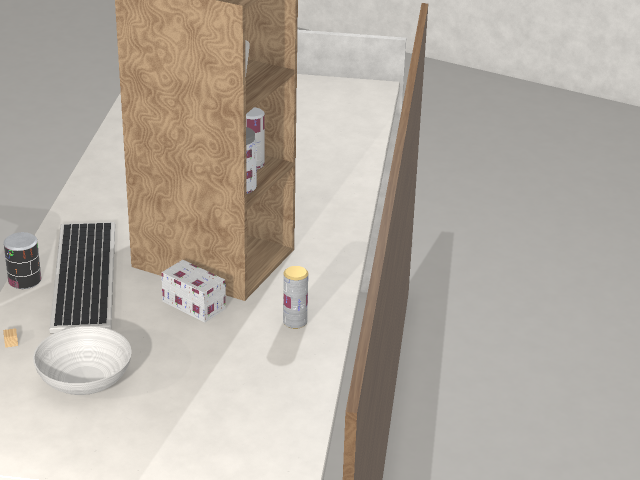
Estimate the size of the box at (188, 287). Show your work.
Real size ≈ 15.8 cm
Opposite edges: (161, 274), (225, 306)
Apparent size = √((225 − 161)² + (306 − 274)²) = 72 px
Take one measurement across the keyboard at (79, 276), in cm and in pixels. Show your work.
Real size ≈ 12.9 cm
Opposite edges: (55, 276), (112, 278)
Apparent size = √((112 − 55)² + (278 − 276)²) = 57 px
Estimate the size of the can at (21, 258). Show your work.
Real size ≈ 12.5 cm
Opposite edges: (19, 232), (25, 288)
Apparent size = √((25 − 19)² + (288 − 232)²) = 56 px
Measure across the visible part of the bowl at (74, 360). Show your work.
Real size ≈ 19.2 cm
Opposite edges: (33, 360), (129, 360)
Apparent size = 129 − 33 = 96 px
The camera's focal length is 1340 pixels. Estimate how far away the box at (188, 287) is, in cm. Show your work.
Depth = focal length × real size ÷ apparent size = 1340 × 15.8 ÷ 72 = 294.1 cm
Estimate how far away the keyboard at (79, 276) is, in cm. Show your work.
Depth = focal length × real size ÷ apparent size = 1340 × 12.9 ÷ 57 = 303.3 cm
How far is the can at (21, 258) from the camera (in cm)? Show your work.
Depth = focal length × real size ÷ apparent size = 1340 × 12.5 ÷ 56 = 299.1 cm
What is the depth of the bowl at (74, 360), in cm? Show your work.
Depth = focal length × real size ÷ apparent size = 1340 × 19.2 ÷ 96 = 268.0 cm
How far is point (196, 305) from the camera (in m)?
2.92
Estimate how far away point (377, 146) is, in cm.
363.9
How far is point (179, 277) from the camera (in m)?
2.93
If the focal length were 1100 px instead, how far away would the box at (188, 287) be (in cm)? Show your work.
Depth = focal length × real size ÷ apparent size = 1100 × 15.8 ÷ 72 = 241.4 cm
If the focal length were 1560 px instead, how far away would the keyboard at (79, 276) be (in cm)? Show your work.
Depth = focal length × real size ÷ apparent size = 1560 × 12.9 ÷ 57 = 353.1 cm
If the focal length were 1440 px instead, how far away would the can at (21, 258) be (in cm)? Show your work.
Depth = focal length × real size ÷ apparent size = 1440 × 12.5 ÷ 56 = 321.4 cm
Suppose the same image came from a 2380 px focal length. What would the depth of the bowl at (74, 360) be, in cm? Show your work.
Depth = focal length × real size ÷ apparent size = 2380 × 19.2 ÷ 96 = 476.0 cm
